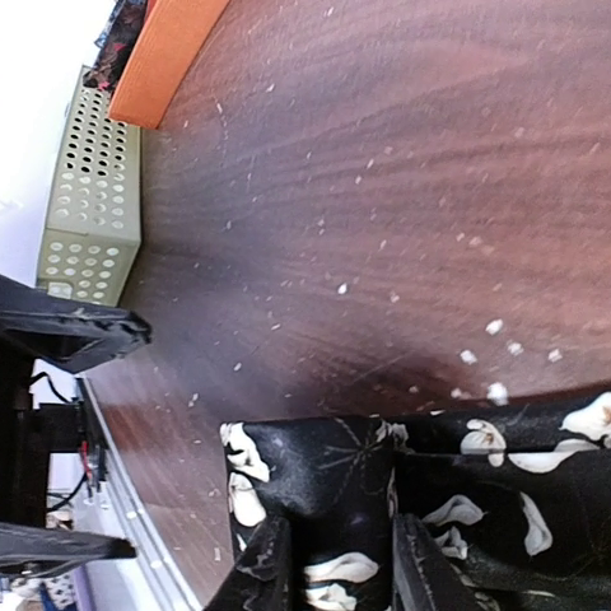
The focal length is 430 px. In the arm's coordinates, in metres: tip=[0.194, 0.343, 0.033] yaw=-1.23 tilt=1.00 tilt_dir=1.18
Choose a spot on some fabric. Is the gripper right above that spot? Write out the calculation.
Fabric: at (592, 503)
Spot straight below the gripper: (341, 535)
Offset right in the image ~ 0.052 m
Offset up in the image ~ 0.009 m
Image right, in the arm's axes = (cos(yaw), sin(yaw)) = (cos(-1.23), sin(-1.23)) = (0.334, -0.942)
Image up, in the arm's axes = (-sin(yaw), cos(yaw)) = (0.942, 0.334)
Move = offset right * image right + offset up * image up = 0.052 * (0.334, -0.942) + 0.009 * (0.942, 0.334) = (0.026, -0.046) m
Target = tip + move = (0.194, 0.343) + (0.026, -0.046) = (0.220, 0.297) m
Length of the move = sqrt(0.026**2 + (-0.046)**2) = 0.053 m
Lined up (within 0.02 m)? 0.053 >= 0.02, so no
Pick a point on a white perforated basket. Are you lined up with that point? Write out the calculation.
White perforated basket: at (92, 238)
Spot straight below the gripper: (341, 535)
Offset right in the image ~ -0.253 m
Offset up in the image ~ 0.143 m
Image right, in the arm's axes = (cos(yaw), sin(yaw)) = (cos(-1.23), sin(-1.23)) = (0.334, -0.942)
Image up, in the arm's axes = (-sin(yaw), cos(yaw)) = (0.942, 0.334)
Move = offset right * image right + offset up * image up = -0.253 * (0.334, -0.942) + 0.143 * (0.942, 0.334) = (0.050, 0.286) m
Target = tip + move = (0.194, 0.343) + (0.050, 0.286) = (0.244, 0.629) m
Length of the move = sqrt(0.050**2 + 0.286**2) = 0.290 m
Lined up (within 0.02 m)? 0.290 >= 0.02, so no
